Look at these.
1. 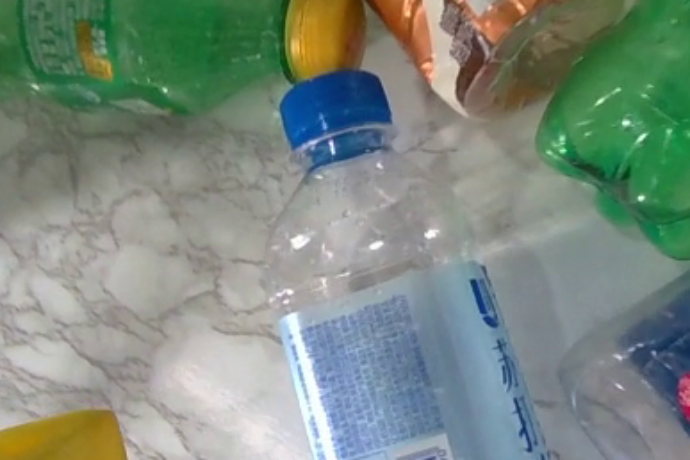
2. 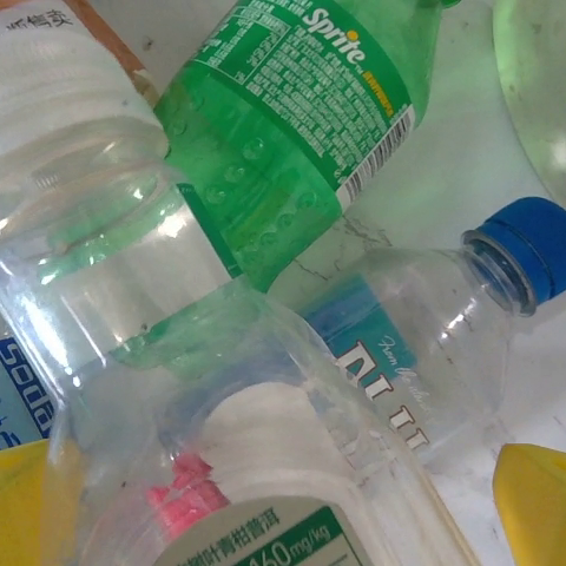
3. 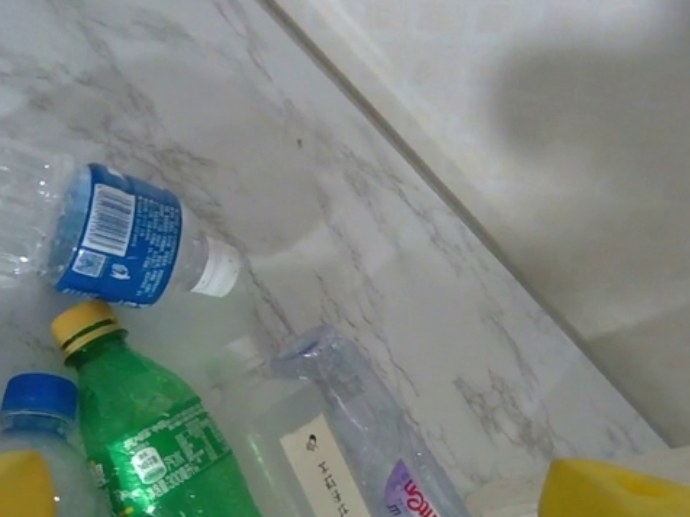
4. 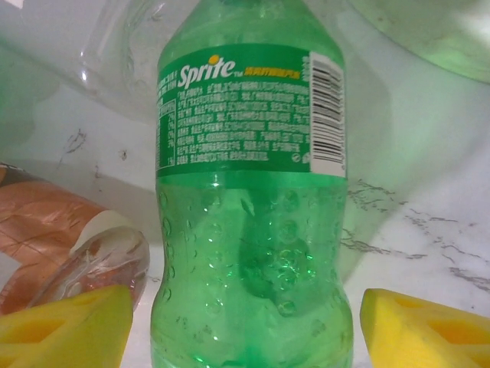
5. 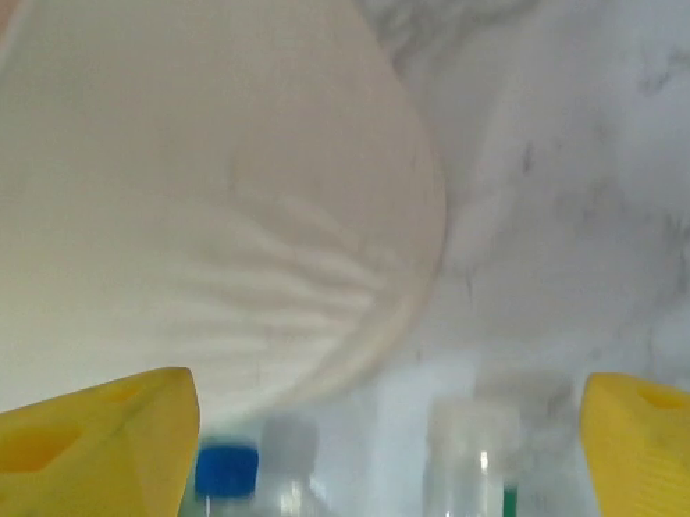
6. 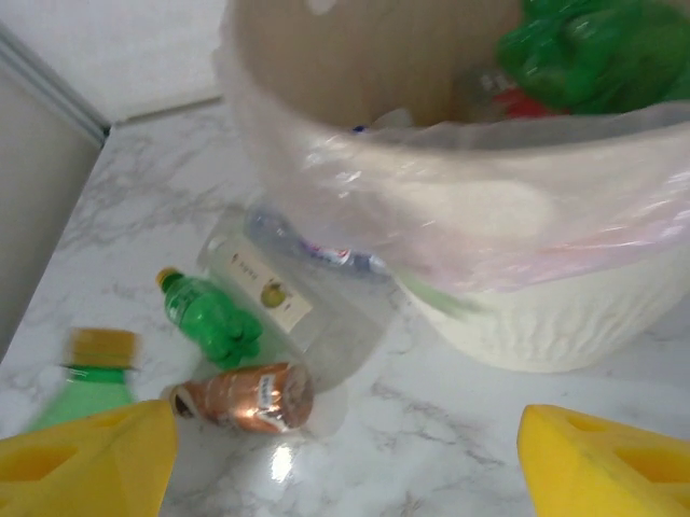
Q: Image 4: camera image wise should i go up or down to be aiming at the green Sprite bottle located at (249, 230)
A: up
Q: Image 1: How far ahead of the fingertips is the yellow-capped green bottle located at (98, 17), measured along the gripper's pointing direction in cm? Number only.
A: 13.0
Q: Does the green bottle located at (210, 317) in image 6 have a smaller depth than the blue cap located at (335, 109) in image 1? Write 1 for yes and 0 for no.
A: 0
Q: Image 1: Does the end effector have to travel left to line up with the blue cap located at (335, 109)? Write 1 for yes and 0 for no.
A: 1
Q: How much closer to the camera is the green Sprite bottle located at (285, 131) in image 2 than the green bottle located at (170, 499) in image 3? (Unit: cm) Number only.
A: 12.5
